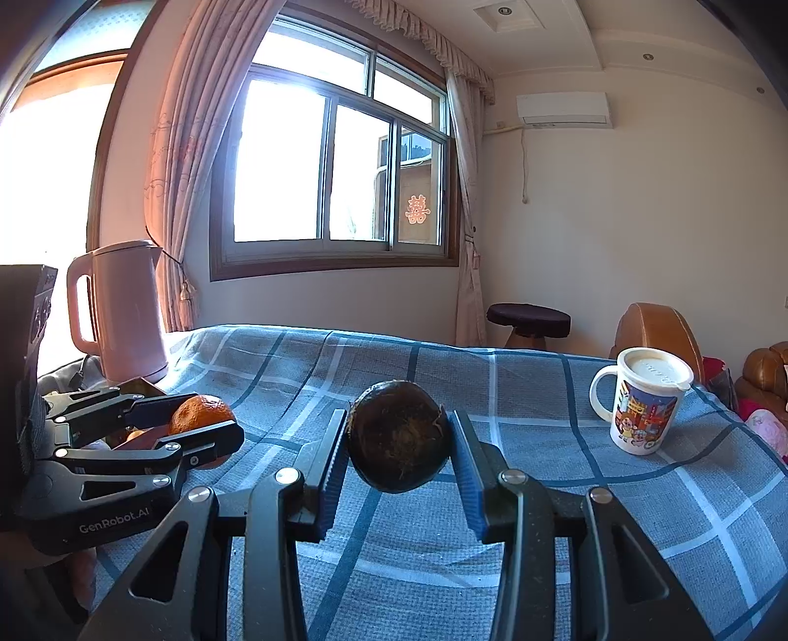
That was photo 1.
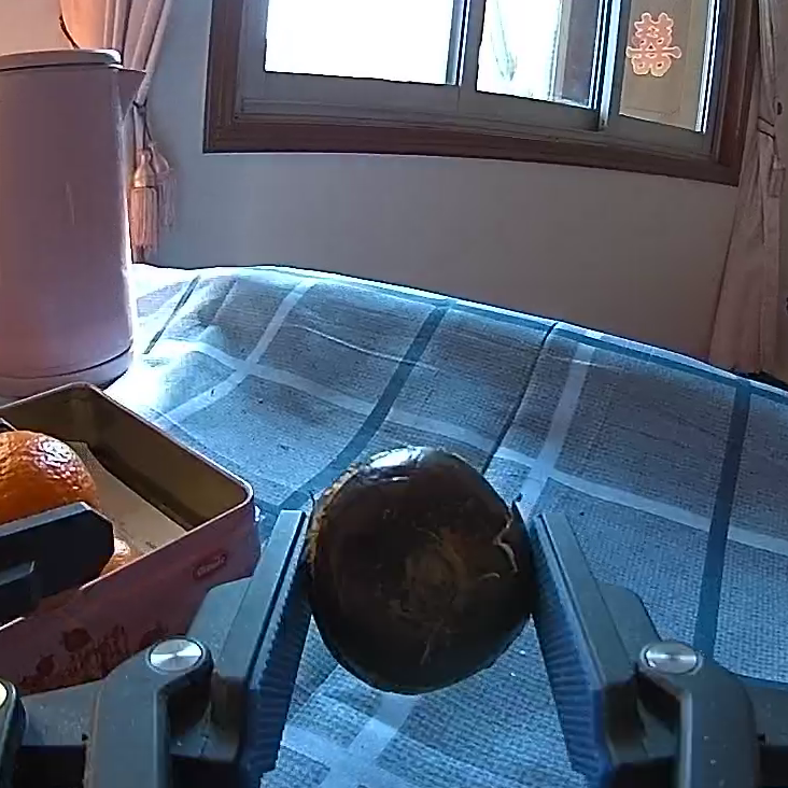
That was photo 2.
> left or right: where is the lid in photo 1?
Right.
